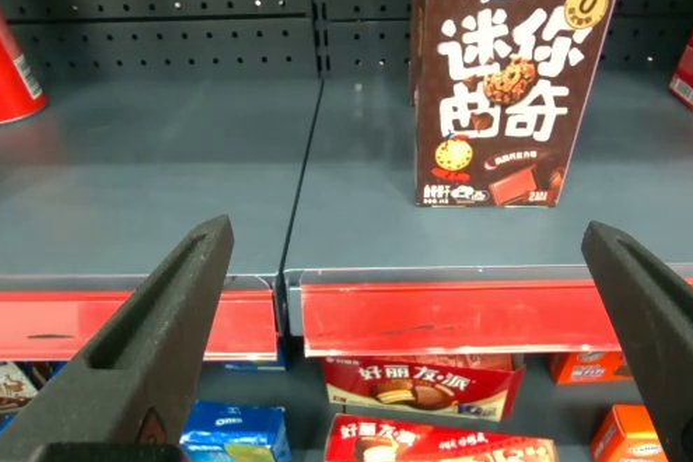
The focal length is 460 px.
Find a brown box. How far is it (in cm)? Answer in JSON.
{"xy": [507, 98], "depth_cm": 25.0}
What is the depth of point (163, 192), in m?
0.317
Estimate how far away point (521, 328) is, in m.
0.255
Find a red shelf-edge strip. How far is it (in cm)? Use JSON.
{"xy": [494, 310], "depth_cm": 25.1}
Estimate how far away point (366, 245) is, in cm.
26.7
